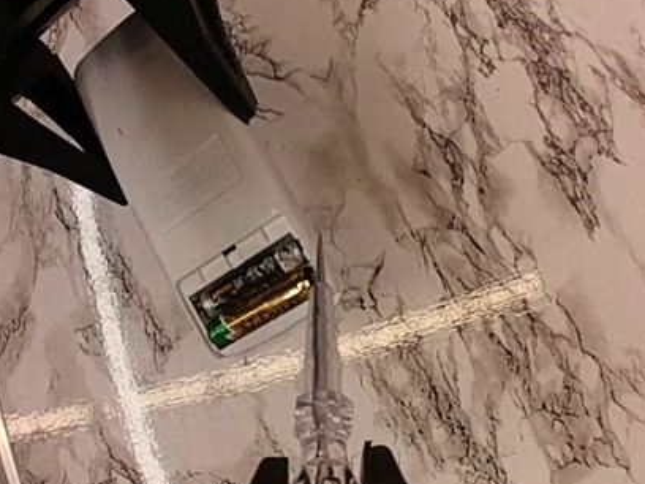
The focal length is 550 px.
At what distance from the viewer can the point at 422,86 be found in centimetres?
32.6

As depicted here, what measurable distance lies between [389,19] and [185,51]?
21.7 cm

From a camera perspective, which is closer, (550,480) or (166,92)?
(166,92)

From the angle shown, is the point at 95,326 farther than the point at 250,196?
Yes

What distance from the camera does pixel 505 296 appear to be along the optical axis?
30.4 centimetres

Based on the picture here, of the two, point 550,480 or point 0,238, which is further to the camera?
point 0,238

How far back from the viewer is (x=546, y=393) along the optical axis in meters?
0.294

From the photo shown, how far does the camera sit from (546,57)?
1.086ft

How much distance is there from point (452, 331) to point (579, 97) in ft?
0.577

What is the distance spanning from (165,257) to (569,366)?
240mm

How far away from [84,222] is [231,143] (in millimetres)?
177

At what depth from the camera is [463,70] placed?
328 millimetres

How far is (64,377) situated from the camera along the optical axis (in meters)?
0.294

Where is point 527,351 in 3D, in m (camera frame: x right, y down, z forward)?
(0.119, 0.065, 0.298)

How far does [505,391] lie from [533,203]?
0.113 meters

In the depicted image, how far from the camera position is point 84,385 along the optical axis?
11.57 inches

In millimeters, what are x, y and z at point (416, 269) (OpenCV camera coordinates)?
(53, 16, 307)

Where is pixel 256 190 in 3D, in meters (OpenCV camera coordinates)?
(-0.021, -0.017, 0.177)

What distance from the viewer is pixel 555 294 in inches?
11.96

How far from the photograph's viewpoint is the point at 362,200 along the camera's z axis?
31.4cm

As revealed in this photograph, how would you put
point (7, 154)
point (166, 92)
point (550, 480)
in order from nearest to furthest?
1. point (7, 154)
2. point (166, 92)
3. point (550, 480)

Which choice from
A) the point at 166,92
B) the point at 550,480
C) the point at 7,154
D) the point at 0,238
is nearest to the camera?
the point at 7,154

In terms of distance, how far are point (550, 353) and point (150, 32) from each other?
0.269 m
